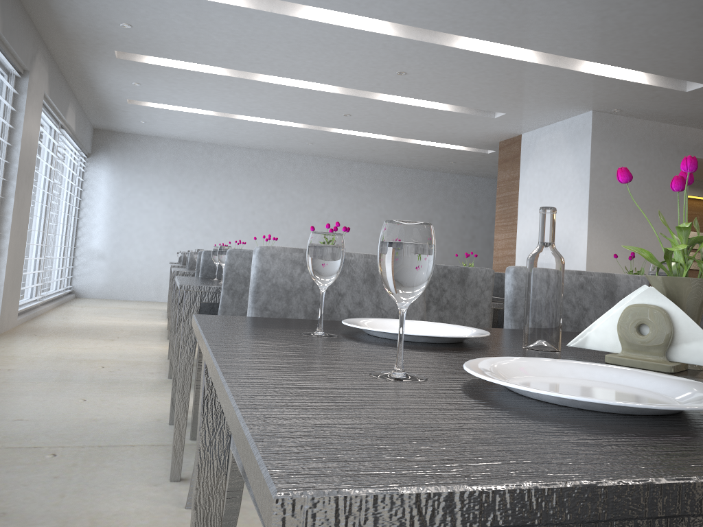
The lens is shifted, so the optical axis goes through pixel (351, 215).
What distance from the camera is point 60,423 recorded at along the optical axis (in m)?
2.51

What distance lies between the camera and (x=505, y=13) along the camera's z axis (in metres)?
4.08

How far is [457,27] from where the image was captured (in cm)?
437

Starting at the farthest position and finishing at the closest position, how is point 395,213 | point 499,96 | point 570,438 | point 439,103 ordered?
point 395,213 → point 439,103 → point 499,96 → point 570,438

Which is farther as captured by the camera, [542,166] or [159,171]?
[159,171]

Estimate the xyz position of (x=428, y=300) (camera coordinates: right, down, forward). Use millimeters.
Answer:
(260, 285, 2044)

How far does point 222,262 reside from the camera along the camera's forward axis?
2236 mm

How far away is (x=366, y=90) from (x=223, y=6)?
2094 mm

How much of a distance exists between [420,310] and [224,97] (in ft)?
19.2

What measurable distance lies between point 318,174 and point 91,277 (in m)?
3.79

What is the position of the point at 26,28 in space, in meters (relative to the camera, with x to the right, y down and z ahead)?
(-2.51, -1.45, 4.69)

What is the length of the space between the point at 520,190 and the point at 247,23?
4.11 m

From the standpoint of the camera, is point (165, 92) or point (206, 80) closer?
point (206, 80)

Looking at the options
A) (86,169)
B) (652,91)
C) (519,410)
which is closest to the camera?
(519,410)

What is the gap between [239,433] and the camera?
1.18ft

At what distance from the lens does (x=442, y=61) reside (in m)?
5.09

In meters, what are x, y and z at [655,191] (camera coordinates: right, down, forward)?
(3.19, -0.25, 6.37)

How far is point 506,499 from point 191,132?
8.90m

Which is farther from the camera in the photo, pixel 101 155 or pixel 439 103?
pixel 101 155

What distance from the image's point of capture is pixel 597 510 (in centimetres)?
29

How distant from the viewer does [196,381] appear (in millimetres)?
2428

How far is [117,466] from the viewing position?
206 centimetres

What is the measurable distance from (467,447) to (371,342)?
0.45 metres
